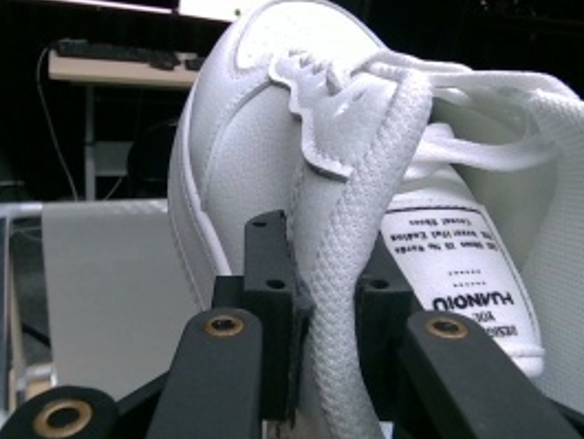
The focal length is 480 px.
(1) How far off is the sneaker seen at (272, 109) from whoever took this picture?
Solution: In this image, the depth of the sneaker seen at (272, 109) is roughly 5.1 inches.
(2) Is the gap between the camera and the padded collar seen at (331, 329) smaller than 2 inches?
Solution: No
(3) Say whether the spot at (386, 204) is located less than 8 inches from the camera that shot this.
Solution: Yes
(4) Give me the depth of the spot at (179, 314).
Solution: The distance from the camera to the spot at (179, 314) is 12.0 inches.
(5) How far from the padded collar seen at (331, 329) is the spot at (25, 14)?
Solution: distance from the spot at (25, 14) to the padded collar seen at (331, 329) is roughly 83.2 inches
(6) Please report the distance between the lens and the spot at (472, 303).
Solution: The spot at (472, 303) lies at roughly 4.0 inches from the camera.
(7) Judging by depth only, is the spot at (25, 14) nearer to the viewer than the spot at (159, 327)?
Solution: No
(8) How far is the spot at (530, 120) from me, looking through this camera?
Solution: In this image, the depth of the spot at (530, 120) is roughly 4.3 inches.
